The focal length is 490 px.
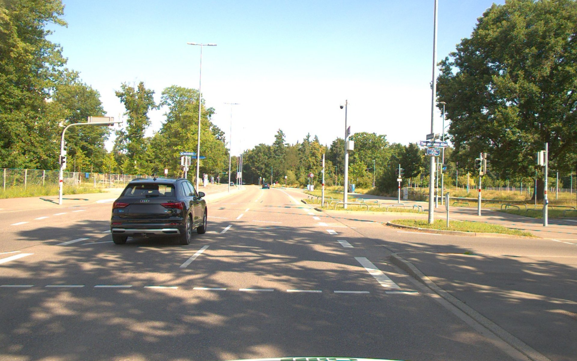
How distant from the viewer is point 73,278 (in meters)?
7.62

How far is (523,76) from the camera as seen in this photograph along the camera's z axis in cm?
4313

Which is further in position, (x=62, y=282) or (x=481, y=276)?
(x=481, y=276)

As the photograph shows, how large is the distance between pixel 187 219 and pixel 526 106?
4247 centimetres

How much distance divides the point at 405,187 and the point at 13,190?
123ft

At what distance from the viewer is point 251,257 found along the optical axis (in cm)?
990

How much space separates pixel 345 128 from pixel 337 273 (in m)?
20.5

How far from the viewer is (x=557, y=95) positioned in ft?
143

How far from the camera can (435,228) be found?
16736 millimetres

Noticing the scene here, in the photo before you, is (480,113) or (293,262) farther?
(480,113)

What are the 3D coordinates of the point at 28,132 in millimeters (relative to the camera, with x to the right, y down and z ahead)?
(-25753, -4131, 47109)

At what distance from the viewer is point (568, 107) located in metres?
47.8

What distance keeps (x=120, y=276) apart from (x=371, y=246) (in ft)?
20.9

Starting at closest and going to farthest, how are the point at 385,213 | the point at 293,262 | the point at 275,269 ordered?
the point at 275,269 < the point at 293,262 < the point at 385,213

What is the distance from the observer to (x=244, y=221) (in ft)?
62.1

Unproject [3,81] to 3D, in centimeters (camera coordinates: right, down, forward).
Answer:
(-2402, -762, 4024)

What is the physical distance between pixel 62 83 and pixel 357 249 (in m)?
48.8

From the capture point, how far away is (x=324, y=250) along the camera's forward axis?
11193 mm

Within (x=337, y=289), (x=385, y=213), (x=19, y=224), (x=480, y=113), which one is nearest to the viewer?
(x=337, y=289)

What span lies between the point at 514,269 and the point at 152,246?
25.4 ft

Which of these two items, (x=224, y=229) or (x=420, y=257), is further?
(x=224, y=229)

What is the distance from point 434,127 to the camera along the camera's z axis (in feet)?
61.4

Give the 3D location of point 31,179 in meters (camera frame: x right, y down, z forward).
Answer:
(-23.69, 0.18, 43.84)
